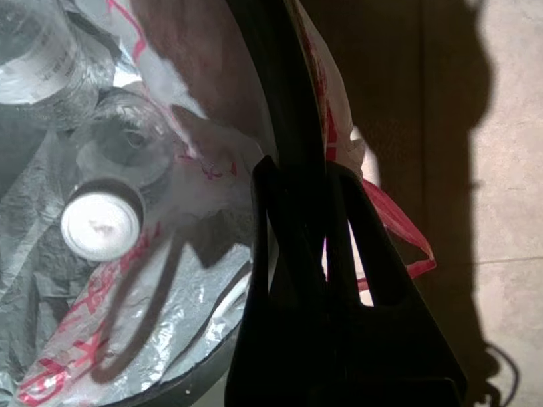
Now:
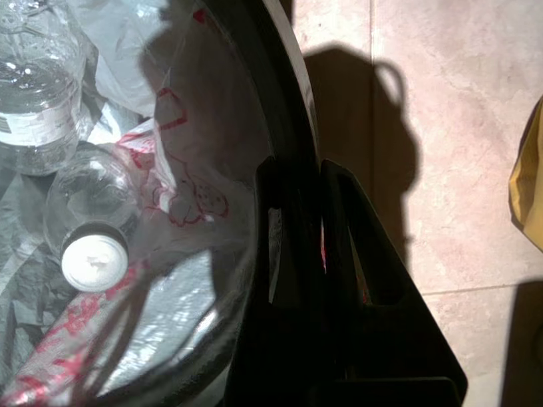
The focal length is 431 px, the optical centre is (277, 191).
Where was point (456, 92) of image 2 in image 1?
[532, 24]
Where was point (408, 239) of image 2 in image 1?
[468, 203]
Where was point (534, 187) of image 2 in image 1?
out of view
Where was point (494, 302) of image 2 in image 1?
out of view
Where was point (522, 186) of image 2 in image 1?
out of view
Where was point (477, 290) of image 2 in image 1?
out of view
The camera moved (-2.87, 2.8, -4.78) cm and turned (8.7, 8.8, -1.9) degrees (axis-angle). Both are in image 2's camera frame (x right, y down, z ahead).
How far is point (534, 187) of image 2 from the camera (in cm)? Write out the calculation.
Match in image 1: out of view, so can't triangulate
Estimated depth: about 46.2 cm
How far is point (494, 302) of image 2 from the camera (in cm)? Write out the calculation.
Match in image 1: out of view, so can't triangulate
Estimated depth: about 52.7 cm
